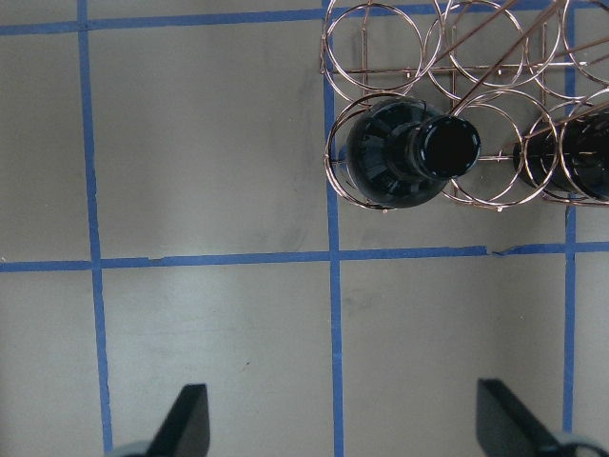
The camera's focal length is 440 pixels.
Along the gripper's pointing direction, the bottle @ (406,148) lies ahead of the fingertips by 5.2 centimetres.
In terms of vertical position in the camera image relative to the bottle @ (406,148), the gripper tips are further down.
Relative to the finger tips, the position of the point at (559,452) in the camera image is lower.
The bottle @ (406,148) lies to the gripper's right.
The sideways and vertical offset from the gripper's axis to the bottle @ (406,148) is 3.4 centimetres to the right and 9.2 centimetres up.
